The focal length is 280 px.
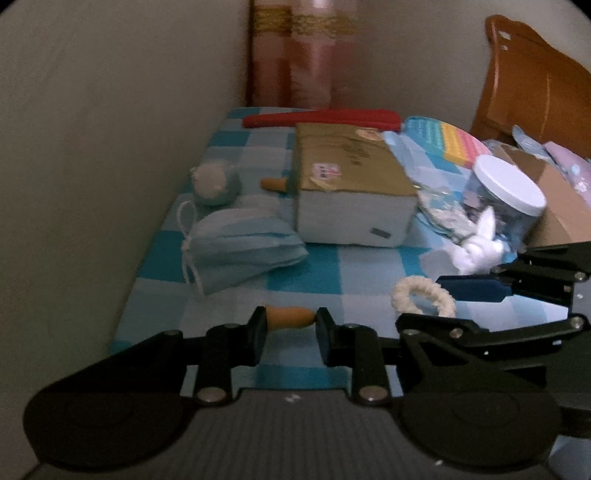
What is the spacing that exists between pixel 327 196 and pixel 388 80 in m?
1.077

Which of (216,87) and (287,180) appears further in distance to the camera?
(216,87)

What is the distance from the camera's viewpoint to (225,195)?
23.8 cm

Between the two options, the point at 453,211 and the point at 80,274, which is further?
the point at 453,211

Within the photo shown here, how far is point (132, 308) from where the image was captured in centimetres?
17.5

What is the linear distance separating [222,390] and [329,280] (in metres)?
0.153

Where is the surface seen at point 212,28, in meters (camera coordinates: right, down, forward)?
(-0.107, -0.292, 0.271)

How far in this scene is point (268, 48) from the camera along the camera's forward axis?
1.602 ft

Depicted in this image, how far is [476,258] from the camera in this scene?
0.187 metres

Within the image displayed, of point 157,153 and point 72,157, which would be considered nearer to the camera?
point 72,157

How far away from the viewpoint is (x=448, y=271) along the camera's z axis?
191mm

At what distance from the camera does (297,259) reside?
20.0 centimetres

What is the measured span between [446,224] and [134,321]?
28.5 cm

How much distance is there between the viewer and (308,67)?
1.525 feet

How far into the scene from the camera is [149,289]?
0.616 feet

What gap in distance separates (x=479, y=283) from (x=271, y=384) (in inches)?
5.80

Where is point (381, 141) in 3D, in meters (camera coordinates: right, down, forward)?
(0.088, -0.105, 0.251)
